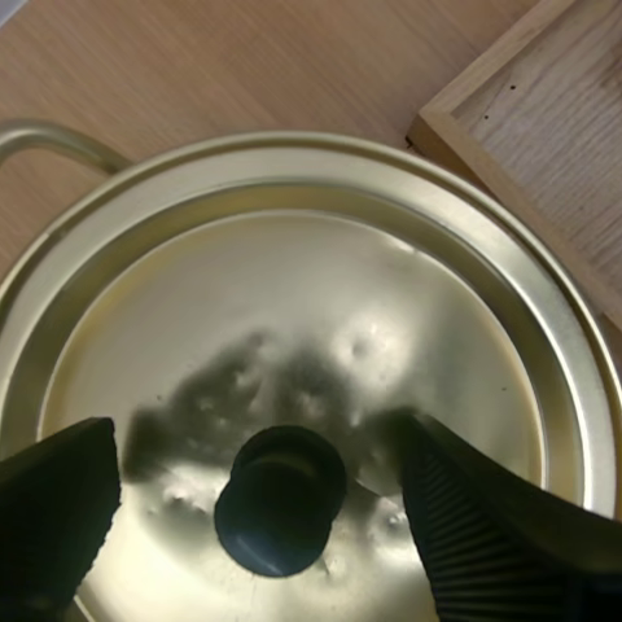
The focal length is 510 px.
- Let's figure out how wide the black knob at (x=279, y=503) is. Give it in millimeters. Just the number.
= 23
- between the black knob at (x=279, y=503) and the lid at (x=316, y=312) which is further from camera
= lid
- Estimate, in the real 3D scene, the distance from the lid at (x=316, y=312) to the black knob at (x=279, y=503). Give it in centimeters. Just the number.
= 4.9
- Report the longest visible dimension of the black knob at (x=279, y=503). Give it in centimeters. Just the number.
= 3.3
